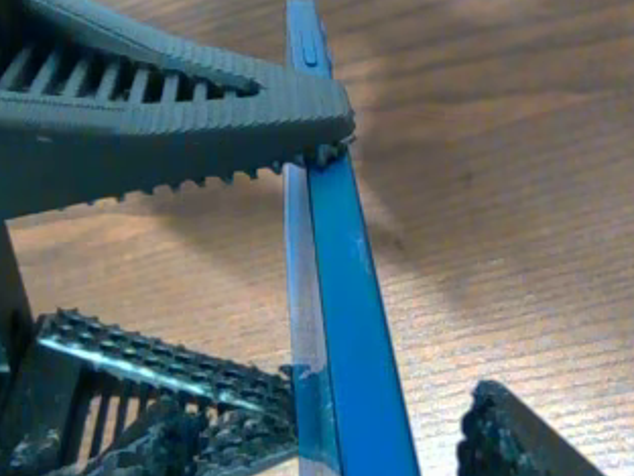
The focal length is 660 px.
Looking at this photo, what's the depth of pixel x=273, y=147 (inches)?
About 3.9 in
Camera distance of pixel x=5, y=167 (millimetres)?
About 79 mm
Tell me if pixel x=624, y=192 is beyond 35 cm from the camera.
No
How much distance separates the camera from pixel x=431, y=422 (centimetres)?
About 25.0 cm
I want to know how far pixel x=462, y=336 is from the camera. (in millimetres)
About 253 mm
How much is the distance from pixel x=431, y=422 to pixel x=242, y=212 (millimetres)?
About 117 mm
